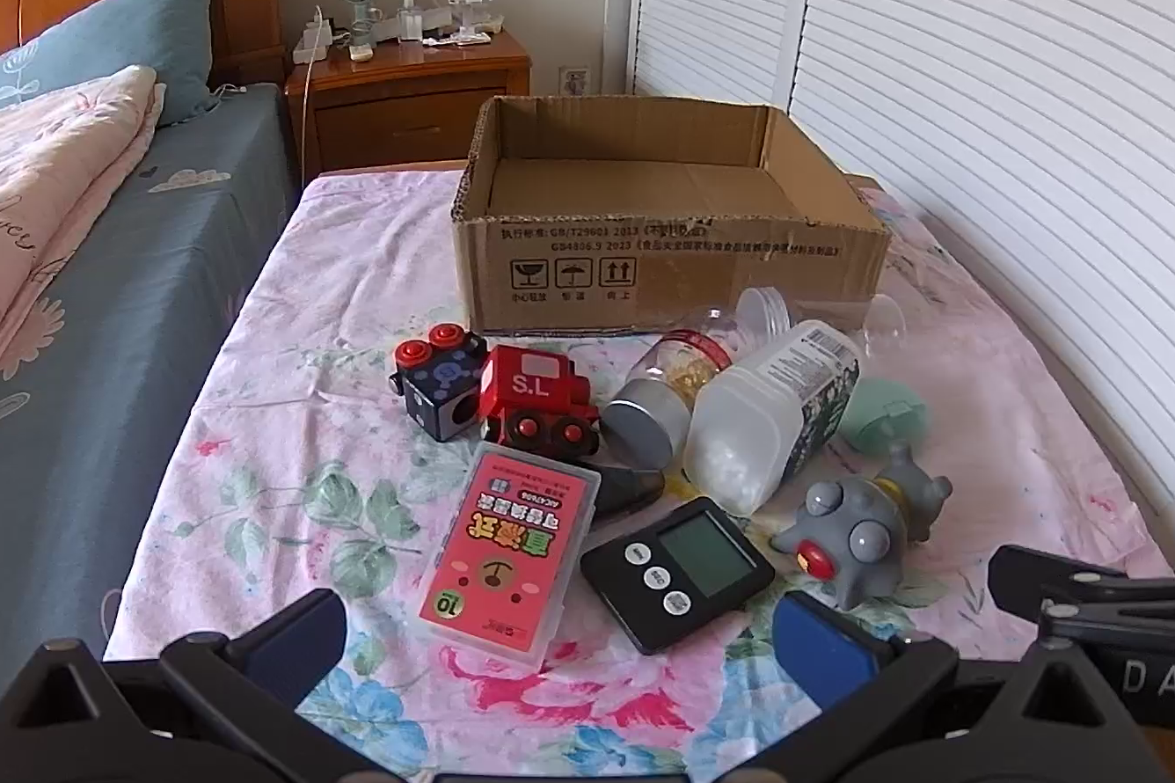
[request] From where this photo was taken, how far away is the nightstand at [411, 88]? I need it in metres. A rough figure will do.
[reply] about 1.08 metres
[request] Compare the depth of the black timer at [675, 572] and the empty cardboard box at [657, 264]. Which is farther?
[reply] the empty cardboard box
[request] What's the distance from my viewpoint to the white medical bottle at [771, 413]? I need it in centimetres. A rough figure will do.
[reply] about 25 centimetres
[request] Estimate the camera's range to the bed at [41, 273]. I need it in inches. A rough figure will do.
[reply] about 23 inches
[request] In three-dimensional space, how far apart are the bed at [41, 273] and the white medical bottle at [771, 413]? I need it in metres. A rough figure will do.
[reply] about 0.81 metres
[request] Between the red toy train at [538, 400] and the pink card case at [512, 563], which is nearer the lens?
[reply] the pink card case
